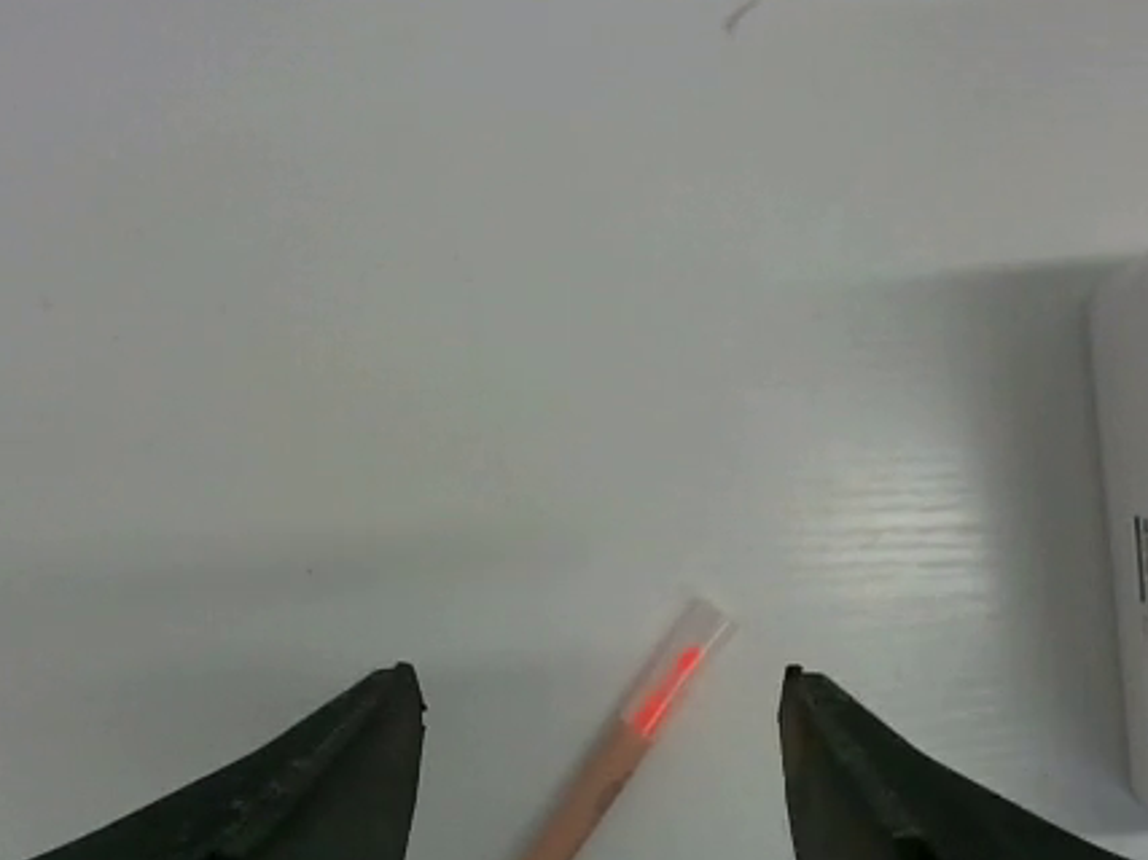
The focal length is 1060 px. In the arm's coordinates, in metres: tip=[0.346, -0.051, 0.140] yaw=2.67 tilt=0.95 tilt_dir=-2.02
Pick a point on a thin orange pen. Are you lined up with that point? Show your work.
Thin orange pen: at (697, 635)
Going straight down, the gripper lands at: (636, 669)
Error right in the picture ≈ 0.016 m
Error up in the picture ≈ 0.008 m
Picture right, in the arm's axes = (cos(yaw), sin(yaw)) = (cos(2.67), sin(2.67)) = (-0.891, 0.454)
Picture up, in the arm's axes = (-sin(yaw), cos(yaw)) = (-0.454, -0.891)
Move = error right × picture right + error up × picture up = 0.016 × (-0.891, 0.454) + 0.008 × (-0.454, -0.891) = (-0.018, 0.000) m
Goal = tip + move = (0.346, -0.051) + (-0.018, 0.000) = (0.328, -0.051) m
Length of the move = √((-0.018)² + 0.000²) = 0.018 m
Lined up (within 0.02 m)? 0.018 < 0.02, so yes
